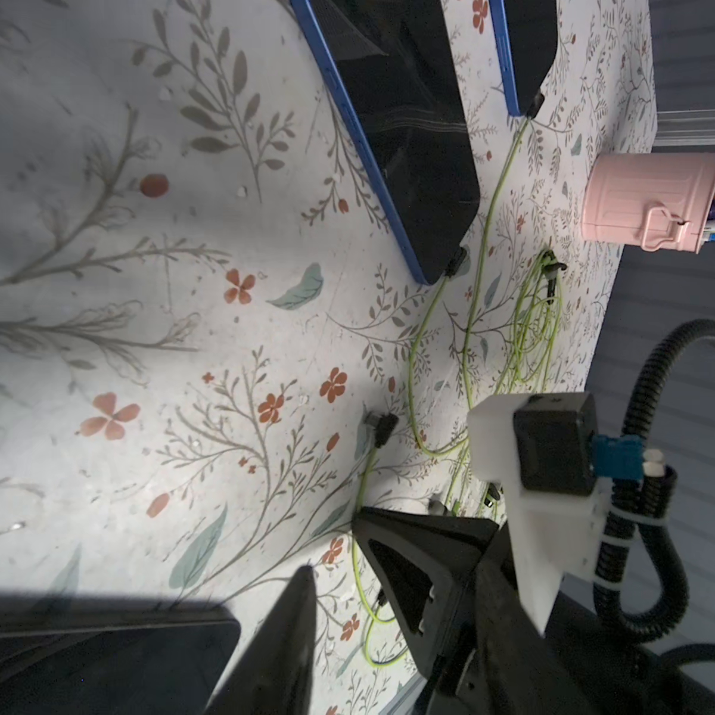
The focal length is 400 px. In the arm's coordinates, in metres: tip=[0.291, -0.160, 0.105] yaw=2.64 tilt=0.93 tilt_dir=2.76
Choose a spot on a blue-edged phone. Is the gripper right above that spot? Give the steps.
Blue-edged phone: at (380, 43)
Spot straight below the gripper: (197, 450)
Error right in the image ~ 0.090 m
Error up in the image ~ 0.131 m
Image right, in the arm's axes = (cos(yaw), sin(yaw)) = (cos(2.64), sin(2.64)) = (-0.877, 0.481)
Image up, in the arm's axes = (-sin(yaw), cos(yaw)) = (-0.481, -0.877)
Move = error right * image right + error up * image up = 0.090 * (-0.877, 0.481) + 0.131 * (-0.481, -0.877) = (-0.142, -0.072) m
Goal = tip + move = (0.291, -0.160) + (-0.142, -0.072) = (0.149, -0.232) m
Distance to move = sqrt((-0.142)**2 + (-0.072)**2) = 0.159 m
Lined up (within 0.02 m)? 0.159 >= 0.02, so no
